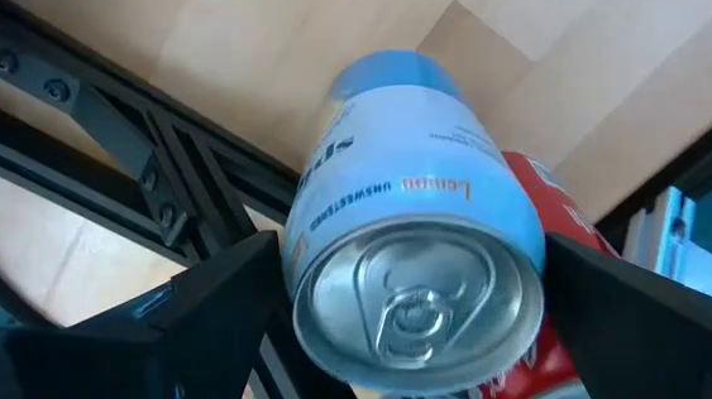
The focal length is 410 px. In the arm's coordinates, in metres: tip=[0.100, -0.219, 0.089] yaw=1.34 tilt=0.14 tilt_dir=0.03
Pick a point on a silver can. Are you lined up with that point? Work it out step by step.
Silver can: at (410, 263)
Going straight down, the gripper lands at: (394, 248)
Error right in the image ≈ 0.000 m
Error up in the image ≈ 0.013 m, ignoring height (the point only appears below the landing spot because of the viewpoint)
Image right, in the arm's axes = (cos(yaw), sin(yaw)) = (cos(1.34), sin(1.34)) = (0.229, 0.973)
Image up, in the arm's axes = (-sin(yaw), cos(yaw)) = (-0.973, 0.229)
Move = error right × image right + error up × image up = 0.000 × (0.229, 0.973) + 0.013 × (-0.973, 0.229) = (-0.013, 0.003) m
Target = tip + move = (0.100, -0.219) + (-0.013, 0.003) = (0.087, -0.216) m
Length of the move = √((-0.013)² + 0.003²) = 0.013 m
Lined up (within 0.02 m)? 0.013 < 0.02, so yes
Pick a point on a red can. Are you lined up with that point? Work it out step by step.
Red can: at (554, 216)
Going straight down, the gripper lands at: (394, 248)
Error right in the image ≈ 0.060 m
Error up in the image ≈ -0.012 m, ignoring height (the point only appears above the landing spot because of the viewpoint)
Image right, in the arm's axes = (cos(yaw), sin(yaw)) = (cos(1.34), sin(1.34)) = (0.229, 0.973)
Image up, in the arm's axes = (-sin(yaw), cos(yaw)) = (-0.973, 0.229)
Move = error right × image right + error up × image up = 0.060 × (0.229, 0.973) + (-0.012) × (-0.973, 0.229) = (0.025, 0.056) m
Target = tip + move = (0.100, -0.219) + (0.025, 0.056) = (0.125, -0.163) m
Length of the move = √(0.025² + 0.056²) = 0.061 m
Lined up (within 0.02 m)? 0.061 ≥ 0.02, so no
